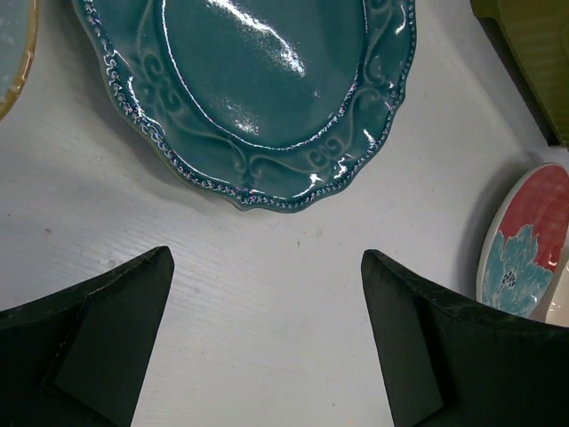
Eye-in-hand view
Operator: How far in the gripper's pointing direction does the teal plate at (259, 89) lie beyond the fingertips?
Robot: 0.104 m
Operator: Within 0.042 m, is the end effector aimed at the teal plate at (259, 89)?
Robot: yes
